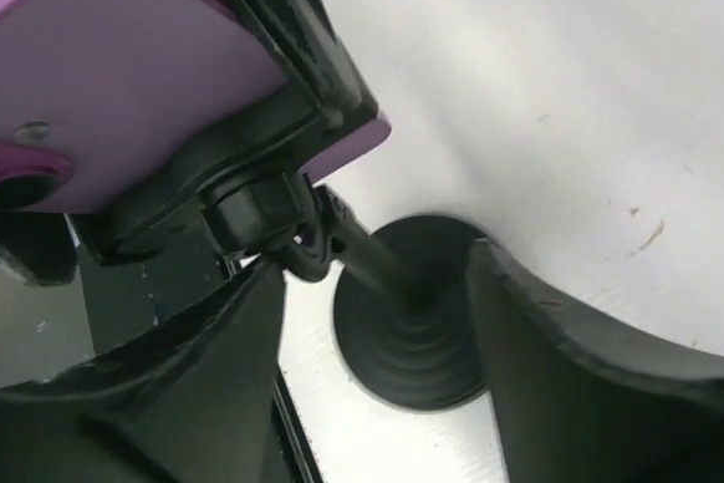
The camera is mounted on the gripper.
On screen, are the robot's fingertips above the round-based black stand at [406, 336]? yes
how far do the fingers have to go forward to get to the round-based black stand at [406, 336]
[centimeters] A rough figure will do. 5
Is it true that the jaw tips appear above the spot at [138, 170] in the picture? no
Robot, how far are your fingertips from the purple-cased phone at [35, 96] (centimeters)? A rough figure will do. 9
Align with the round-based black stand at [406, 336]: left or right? right
